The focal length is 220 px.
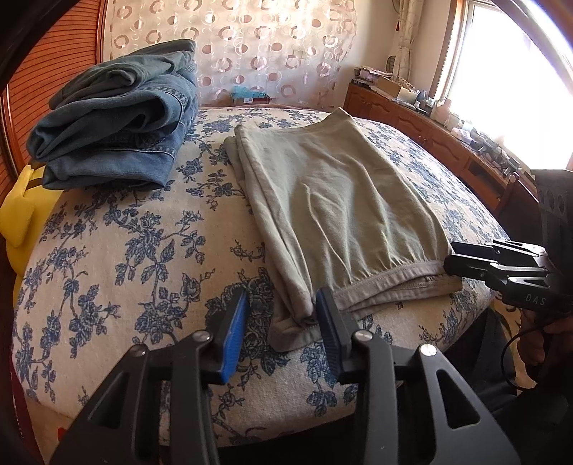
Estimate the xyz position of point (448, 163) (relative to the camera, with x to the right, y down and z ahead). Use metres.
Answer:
(1.072, -0.486, 1.084)

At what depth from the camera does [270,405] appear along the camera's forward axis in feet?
0.292

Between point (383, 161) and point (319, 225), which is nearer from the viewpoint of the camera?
point (319, 225)

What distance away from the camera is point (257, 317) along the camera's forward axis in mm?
123

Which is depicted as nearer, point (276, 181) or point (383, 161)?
point (276, 181)

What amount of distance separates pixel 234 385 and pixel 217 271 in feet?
0.243

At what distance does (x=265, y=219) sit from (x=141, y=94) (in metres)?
0.143

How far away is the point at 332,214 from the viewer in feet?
0.550

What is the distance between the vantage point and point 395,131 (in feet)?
1.572

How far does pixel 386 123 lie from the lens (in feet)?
5.057

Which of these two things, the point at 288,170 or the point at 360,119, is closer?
the point at 288,170

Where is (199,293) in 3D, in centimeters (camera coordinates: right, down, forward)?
(-5.3, 3.5, 12.7)

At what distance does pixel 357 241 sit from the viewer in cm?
16.0

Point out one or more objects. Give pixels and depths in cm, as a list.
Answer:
- pants [344, 200]: 18.5 cm

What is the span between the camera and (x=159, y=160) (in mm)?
179

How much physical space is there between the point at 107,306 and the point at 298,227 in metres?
0.147

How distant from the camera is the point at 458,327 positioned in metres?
0.130

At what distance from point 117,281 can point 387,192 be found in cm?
24.7
